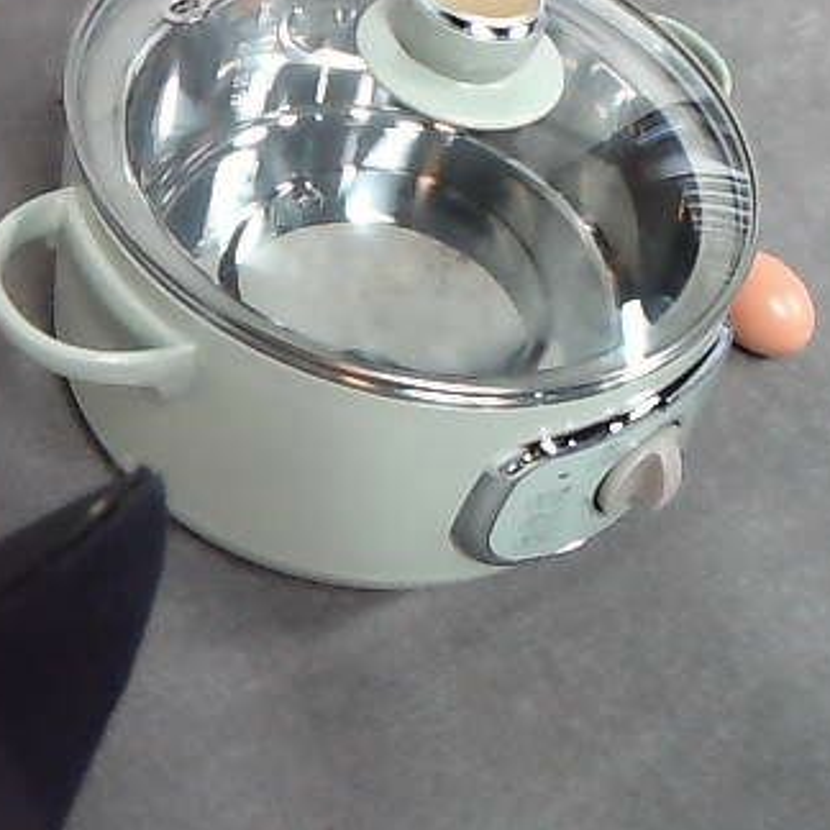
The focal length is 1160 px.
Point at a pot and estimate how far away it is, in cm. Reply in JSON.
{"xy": [398, 224], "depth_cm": 52.5}
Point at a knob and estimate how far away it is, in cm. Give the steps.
Position in the image: (644, 480)
Edges: (605, 513), (681, 452)
Apparent span = √((681 - 605)² + (513 - 452)²) = 97 px
Real span ≈ 3.1 cm
Depth = focal length × real span / apparent span = 1160 × 3.1 / 97 = 37.1 cm
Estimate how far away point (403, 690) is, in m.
0.409
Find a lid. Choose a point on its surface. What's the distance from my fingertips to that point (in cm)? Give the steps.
Where the fingertips would meet: at (556, 500), depth ≈ 13.3 cm
Lid: at (393, 142), depth ≈ 50.1 cm
Forward = object depth - fingertip depth = 50.1 - 13.3 = 36.8 cm
Right of the fingertips ≈ -7.1 cm
Down from the fingertips ≈ -8.0 cm
Total distance = √(forward² + right² + down²) = √(36.8² + (-7.1)² + (-8.0)²) = 38.3 cm
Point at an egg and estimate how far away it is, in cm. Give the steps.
Position in the image: (774, 316)
Edges: (756, 351), (795, 273)
Apparent span = √((795 - 756)² + (351 - 273)²) = 87 px
Real span ≈ 4.2 cm
Depth = focal length × real span / apparent span = 1160 × 4.2 / 87 = 56.0 cm
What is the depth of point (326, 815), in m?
0.376
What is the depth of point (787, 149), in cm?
68.5
